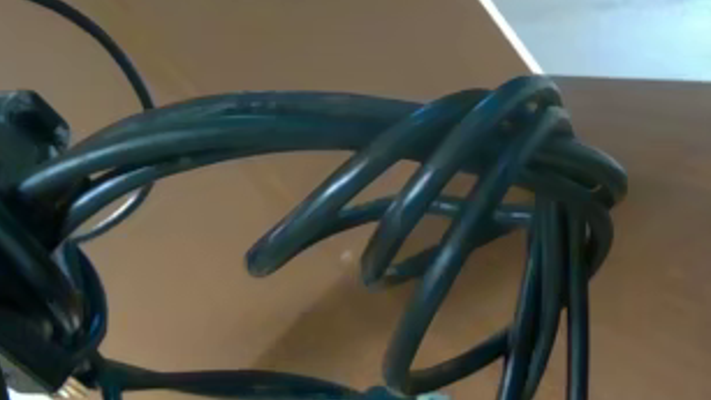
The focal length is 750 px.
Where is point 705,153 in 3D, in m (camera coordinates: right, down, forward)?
(0.364, -0.048, 0.767)

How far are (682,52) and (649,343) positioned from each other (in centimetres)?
38.7

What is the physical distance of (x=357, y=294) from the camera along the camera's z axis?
105.8cm

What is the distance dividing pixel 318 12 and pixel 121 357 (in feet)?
1.813

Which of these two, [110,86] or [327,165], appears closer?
[110,86]

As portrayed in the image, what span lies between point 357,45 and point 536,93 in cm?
97.1

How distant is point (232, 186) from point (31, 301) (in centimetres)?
92.5

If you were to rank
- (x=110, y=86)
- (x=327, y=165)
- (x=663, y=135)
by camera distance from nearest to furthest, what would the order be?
(x=663, y=135)
(x=110, y=86)
(x=327, y=165)

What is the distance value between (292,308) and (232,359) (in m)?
0.111

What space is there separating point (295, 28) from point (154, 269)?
388 mm

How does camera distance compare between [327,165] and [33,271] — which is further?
[327,165]

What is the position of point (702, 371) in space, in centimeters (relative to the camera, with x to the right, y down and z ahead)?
(26.7, 13.1, 58.0)

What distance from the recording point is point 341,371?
0.944 meters

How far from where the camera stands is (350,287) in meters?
1.094

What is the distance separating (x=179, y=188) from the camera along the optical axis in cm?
104.8

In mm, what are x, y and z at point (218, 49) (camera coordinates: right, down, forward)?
(-186, -207, 1024)

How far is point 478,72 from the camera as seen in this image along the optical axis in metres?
1.169

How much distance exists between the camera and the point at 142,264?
1.051m

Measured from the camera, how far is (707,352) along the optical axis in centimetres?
58.9

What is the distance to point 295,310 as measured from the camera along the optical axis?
113.4cm

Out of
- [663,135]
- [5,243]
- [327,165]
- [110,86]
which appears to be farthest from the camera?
[327,165]

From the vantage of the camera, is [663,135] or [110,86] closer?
[663,135]

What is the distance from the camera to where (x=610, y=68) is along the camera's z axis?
3.304 feet
